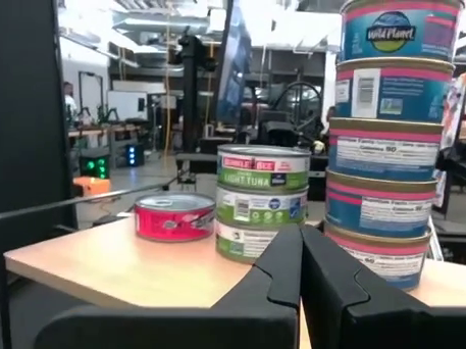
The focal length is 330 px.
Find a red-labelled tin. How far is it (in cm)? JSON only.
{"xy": [174, 214], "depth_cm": 32.1}
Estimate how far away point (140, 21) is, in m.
5.115
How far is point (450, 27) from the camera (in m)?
0.213
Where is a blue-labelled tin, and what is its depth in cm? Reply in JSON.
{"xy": [390, 88], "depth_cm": 21.9}
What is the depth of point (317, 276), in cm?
7.7
